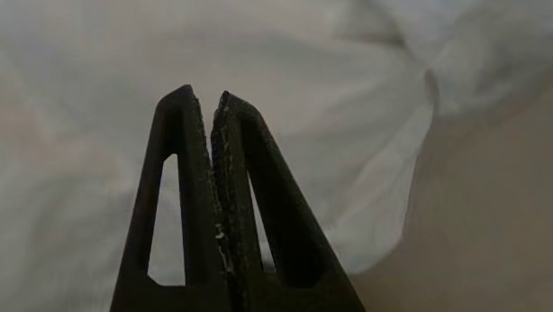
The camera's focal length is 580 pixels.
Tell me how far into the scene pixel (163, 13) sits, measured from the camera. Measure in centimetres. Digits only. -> 18.9
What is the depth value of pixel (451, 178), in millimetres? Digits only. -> 829
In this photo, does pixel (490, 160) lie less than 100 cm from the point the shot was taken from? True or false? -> true
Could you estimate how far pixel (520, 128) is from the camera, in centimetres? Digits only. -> 81.4
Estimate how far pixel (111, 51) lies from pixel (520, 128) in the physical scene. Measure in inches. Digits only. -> 28.4
